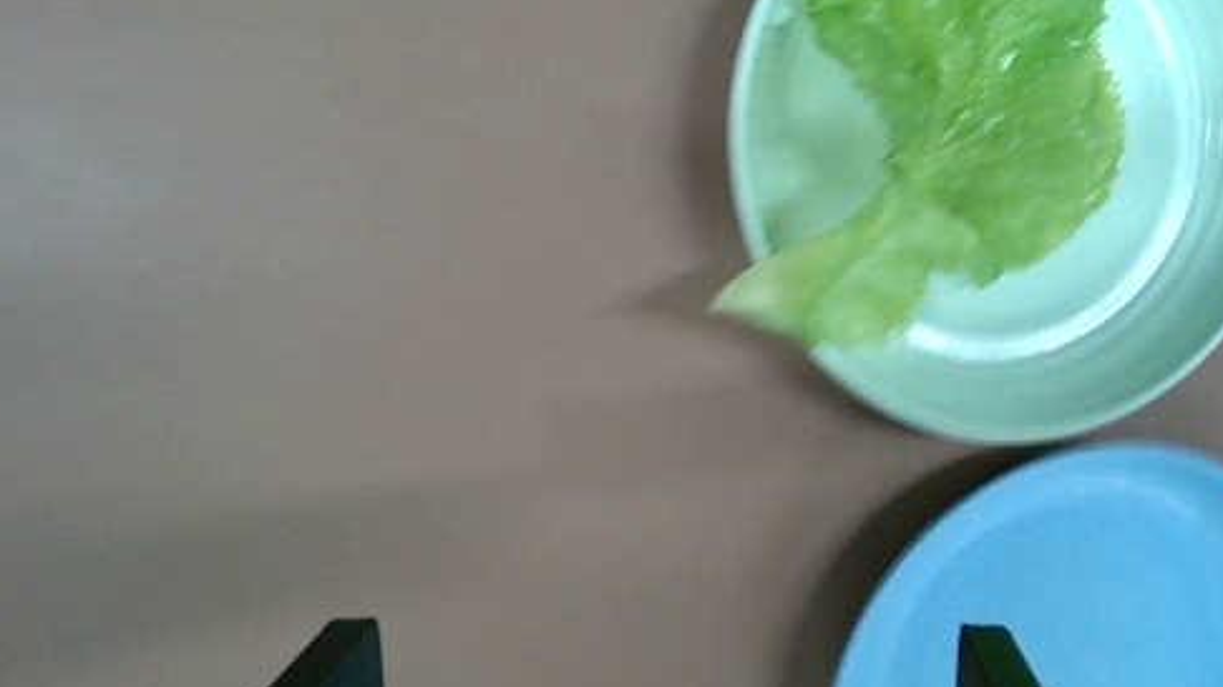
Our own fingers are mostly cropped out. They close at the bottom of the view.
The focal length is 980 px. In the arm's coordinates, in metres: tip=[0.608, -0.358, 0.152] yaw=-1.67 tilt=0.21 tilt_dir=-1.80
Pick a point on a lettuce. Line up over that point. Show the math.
Lettuce: pixel (954, 3)
Spot straight below the gripper: (600, 451)
Gap right in the image ≈ 0.113 m
Gap up in the image ≈ 0.139 m
Image right, in the arm's axes = (cos(yaw), sin(yaw)) = (cos(-1.67), sin(-1.67)) = (-0.099, -0.995)
Image up, in the arm's axes = (-sin(yaw), cos(yaw)) = (0.995, -0.099)
Move = gap right × image right + gap up × image up = 0.113 × (-0.099, -0.995) + 0.139 × (0.995, -0.099) = (0.127, -0.126) m
Goal = tip + move = (0.608, -0.358) + (0.127, -0.126) = (0.735, -0.484) m
Distance to move = √(0.127² + (-0.126)²) = 0.179 m
Lined up before the move (within 0.02 m)? 0.179 ≥ 0.02, so no
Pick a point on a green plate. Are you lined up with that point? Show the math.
Green plate: pixel (1050, 351)
Spot straight below the gripper: (600, 451)
Gap right in the image ≈ 0.153 m
Gap up in the image ≈ 0.026 m
Image right, in the arm's axes = (cos(yaw), sin(yaw)) = (cos(-1.67), sin(-1.67)) = (-0.099, -0.995)
Image up, in the arm's axes = (-sin(yaw), cos(yaw)) = (0.995, -0.099)
Move = gap right × image right + gap up × image up = 0.153 × (-0.099, -0.995) + 0.026 × (0.995, -0.099) = (0.011, -0.155) m
Goal = tip + move = (0.608, -0.358) + (0.011, -0.155) = (0.619, -0.513) m
Distance to move = √(0.011² + (-0.155)²) = 0.155 m
Lined up (within 0.02 m)? 0.155 ≥ 0.02, so no
